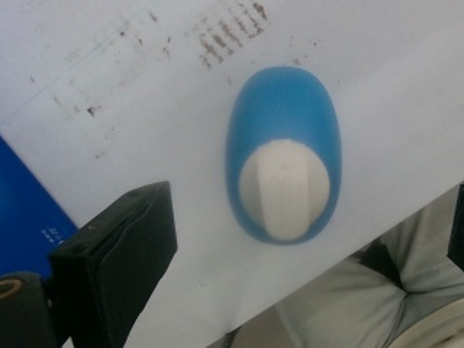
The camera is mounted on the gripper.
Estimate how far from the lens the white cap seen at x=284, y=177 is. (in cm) Depth: 10.4 centimetres.
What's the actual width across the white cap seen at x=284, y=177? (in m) My estimate is 0.031 metres.
